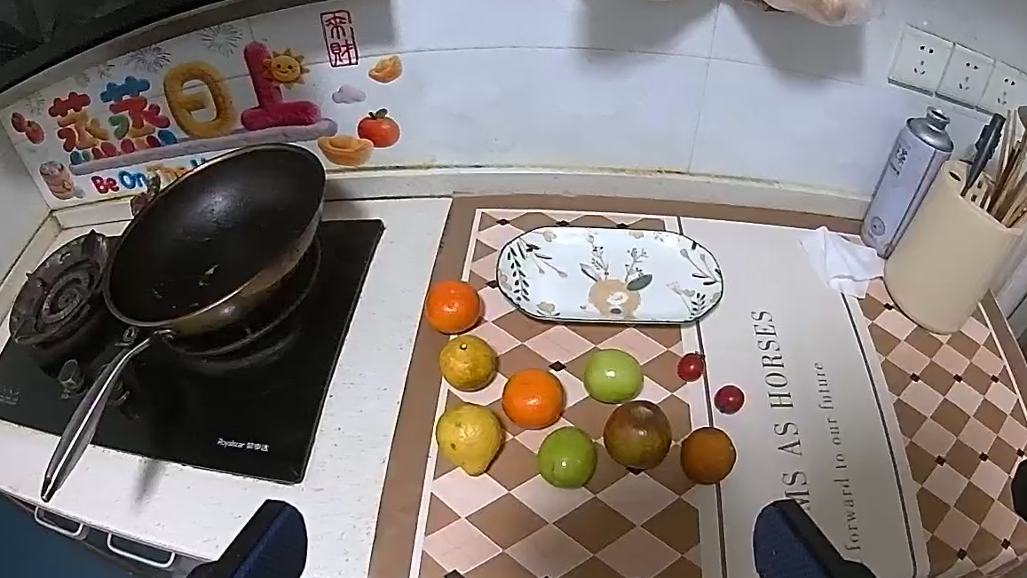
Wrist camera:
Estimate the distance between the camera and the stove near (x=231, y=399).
564mm
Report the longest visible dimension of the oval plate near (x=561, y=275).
275mm
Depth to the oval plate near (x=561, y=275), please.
663mm
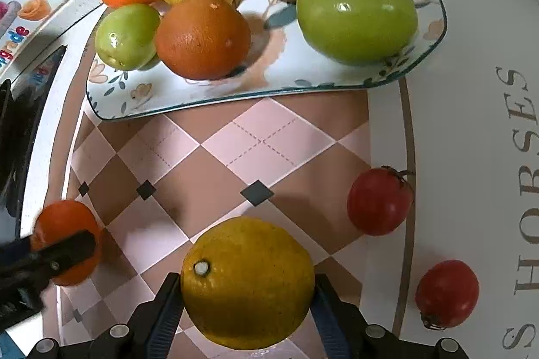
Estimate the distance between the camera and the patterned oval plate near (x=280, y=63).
140mm
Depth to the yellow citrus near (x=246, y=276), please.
87mm
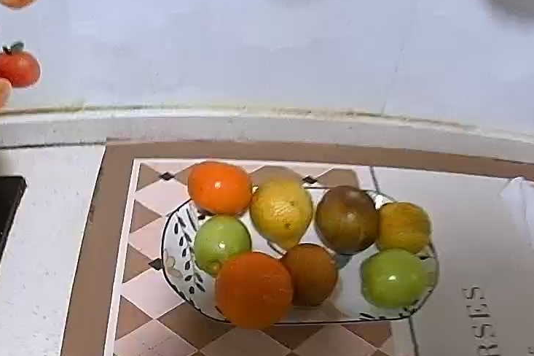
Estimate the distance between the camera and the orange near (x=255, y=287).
340mm
